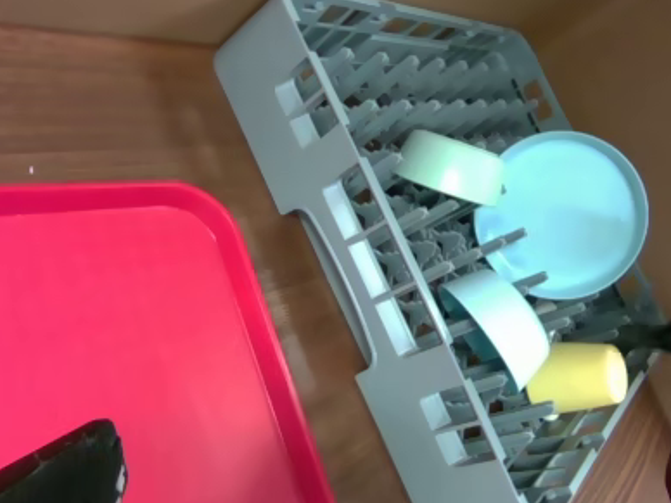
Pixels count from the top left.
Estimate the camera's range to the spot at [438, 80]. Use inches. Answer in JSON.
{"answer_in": 25.5}
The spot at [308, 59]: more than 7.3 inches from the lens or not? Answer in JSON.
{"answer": true}
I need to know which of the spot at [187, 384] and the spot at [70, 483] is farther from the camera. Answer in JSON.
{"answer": "spot at [187, 384]"}
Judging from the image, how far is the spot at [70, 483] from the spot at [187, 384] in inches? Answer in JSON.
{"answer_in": 12.3}
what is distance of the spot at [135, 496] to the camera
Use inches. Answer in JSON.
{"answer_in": 13.4}
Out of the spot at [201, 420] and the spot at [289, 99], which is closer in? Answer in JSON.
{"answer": "spot at [201, 420]"}
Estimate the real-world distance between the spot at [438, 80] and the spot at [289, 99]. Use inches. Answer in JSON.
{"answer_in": 9.9}
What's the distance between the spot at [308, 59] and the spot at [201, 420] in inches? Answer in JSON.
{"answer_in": 11.0}
